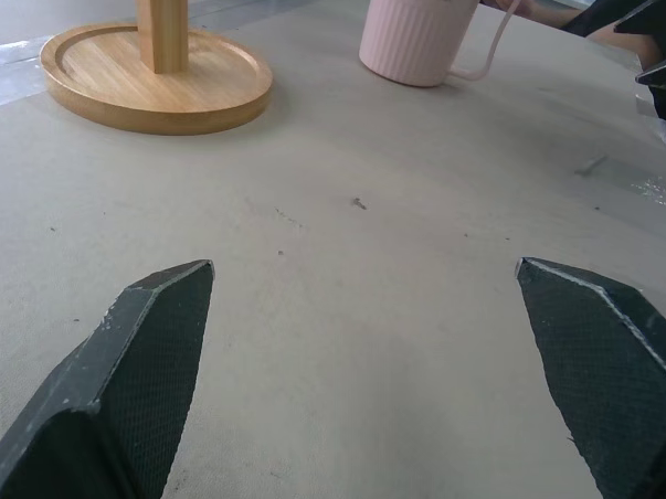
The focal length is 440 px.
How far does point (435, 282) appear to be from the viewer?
183mm

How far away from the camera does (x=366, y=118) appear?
0.283 metres

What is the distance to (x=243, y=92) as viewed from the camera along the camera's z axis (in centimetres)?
25.1

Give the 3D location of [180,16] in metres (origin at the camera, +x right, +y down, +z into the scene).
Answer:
(-0.083, -0.128, 0.234)

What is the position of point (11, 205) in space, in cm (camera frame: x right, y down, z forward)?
(-12.5, -1.7, 16.5)

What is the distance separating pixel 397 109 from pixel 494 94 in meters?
0.115

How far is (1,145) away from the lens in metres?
0.190

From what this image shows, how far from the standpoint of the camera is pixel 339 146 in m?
0.249

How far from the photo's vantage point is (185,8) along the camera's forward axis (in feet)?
0.767

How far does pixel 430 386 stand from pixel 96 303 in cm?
11.3

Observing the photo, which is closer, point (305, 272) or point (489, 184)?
point (305, 272)

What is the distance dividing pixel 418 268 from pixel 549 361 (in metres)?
0.101

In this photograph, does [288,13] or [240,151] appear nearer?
[240,151]

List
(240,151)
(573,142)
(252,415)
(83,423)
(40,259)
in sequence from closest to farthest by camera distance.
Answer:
(83,423) < (252,415) < (40,259) < (240,151) < (573,142)

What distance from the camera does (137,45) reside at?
0.872 feet

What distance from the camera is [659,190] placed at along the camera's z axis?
11.58 inches

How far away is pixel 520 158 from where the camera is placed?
28.7 cm

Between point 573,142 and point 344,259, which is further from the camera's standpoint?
point 573,142

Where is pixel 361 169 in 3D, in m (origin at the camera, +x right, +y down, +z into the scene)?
(0.015, -0.043, 0.236)

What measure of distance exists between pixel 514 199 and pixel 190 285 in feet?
0.687

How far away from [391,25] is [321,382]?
27.4cm

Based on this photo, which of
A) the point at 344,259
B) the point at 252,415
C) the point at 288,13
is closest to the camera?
the point at 252,415
